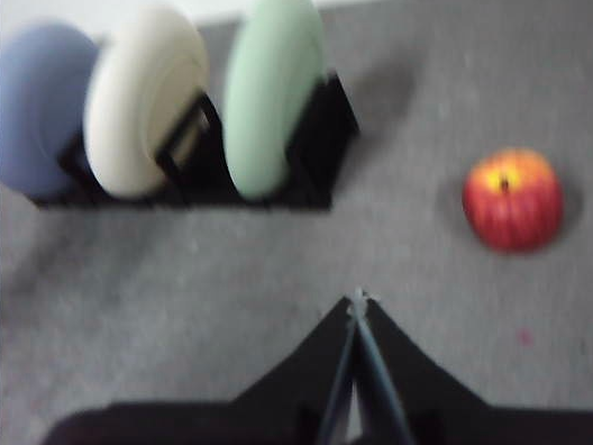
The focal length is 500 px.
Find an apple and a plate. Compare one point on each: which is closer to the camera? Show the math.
Apple: pixel (512, 199), depth ≈ 36.7 cm
Plate: pixel (153, 70), depth ≈ 45.9 cm
Compare the depths: 36.7 < 45.9
Closer: apple
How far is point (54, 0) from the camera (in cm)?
88.5
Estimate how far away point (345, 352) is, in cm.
9.8
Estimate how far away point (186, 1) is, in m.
0.828
